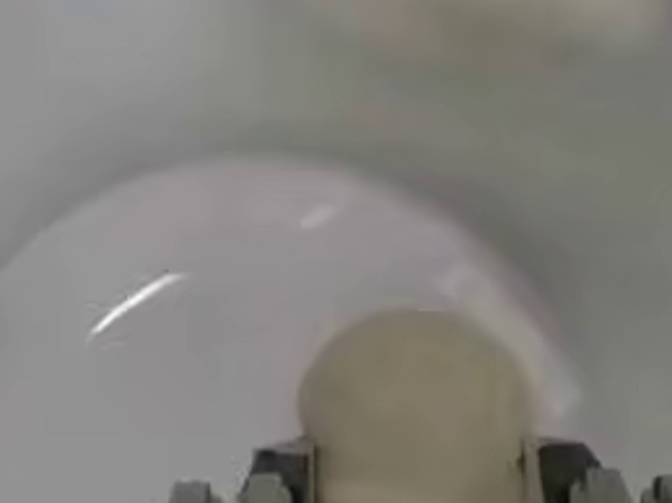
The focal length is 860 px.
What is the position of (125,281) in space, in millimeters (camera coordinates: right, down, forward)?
(-95, 14, 398)

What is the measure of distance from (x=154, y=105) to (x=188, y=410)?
143 mm

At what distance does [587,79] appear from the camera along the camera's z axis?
437 mm

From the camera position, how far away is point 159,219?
0.40 meters

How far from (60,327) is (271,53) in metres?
0.16

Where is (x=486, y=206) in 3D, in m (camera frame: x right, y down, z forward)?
(0.075, -0.022, 0.424)

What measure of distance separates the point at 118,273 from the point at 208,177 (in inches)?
2.36

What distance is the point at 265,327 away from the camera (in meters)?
0.41

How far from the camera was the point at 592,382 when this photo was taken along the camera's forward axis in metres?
0.42

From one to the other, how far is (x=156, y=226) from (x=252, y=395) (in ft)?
0.29

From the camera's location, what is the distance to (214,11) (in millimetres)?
415

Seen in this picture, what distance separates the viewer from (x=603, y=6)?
0.26 m

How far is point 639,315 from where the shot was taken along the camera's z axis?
1.408 feet

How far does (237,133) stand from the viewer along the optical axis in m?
0.41

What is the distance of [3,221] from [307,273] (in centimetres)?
13.9

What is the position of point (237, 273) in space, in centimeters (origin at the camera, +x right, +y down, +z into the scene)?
(-4.5, 1.0, 40.6)

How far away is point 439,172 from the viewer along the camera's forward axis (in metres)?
0.42

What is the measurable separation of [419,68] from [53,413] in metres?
0.24
